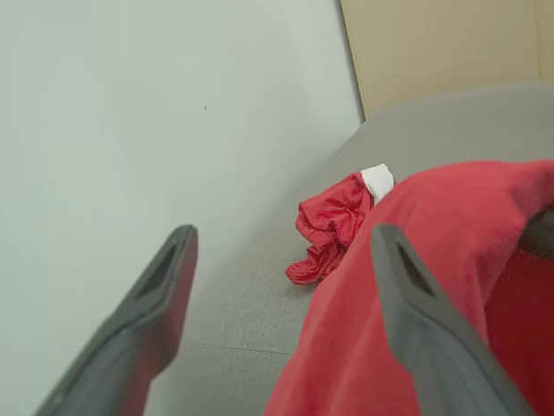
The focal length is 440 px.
What is the true 3D distance from pixel column 173, row 129 to pixel column 37, row 374?
Options: 0.782 meters | 0.430 meters | 0.236 meters
0.430 meters
Between pixel column 228, row 152 and pixel column 30, row 377, what's closest to the camera?
Options: pixel column 228, row 152 | pixel column 30, row 377
pixel column 30, row 377
Depth order question: does pixel column 37, row 374 come after pixel column 173, row 129 going away from the camera?
Options: No | Yes
No
I want to know how far pixel column 77, row 272 is from the camera.
Options: 0.572 meters | 0.340 meters
0.572 meters
what depth is pixel column 5, row 326 at
Options: 0.860 meters | 0.484 meters | 0.272 meters | 1.530 meters
0.484 meters
Along the viewing direction, how far away is pixel column 224, row 115?
Options: 0.404 meters | 0.886 meters
0.886 meters
